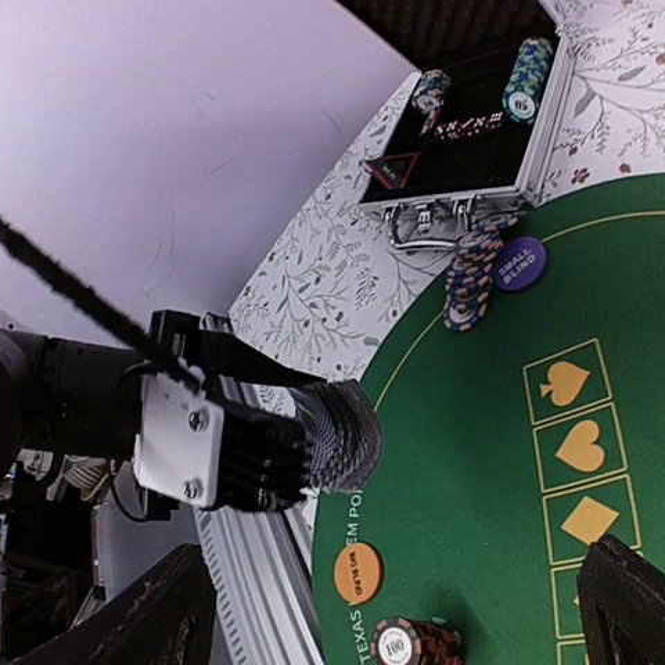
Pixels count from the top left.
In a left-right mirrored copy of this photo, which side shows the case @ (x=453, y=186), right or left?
Left.
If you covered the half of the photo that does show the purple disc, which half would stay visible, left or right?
Left.
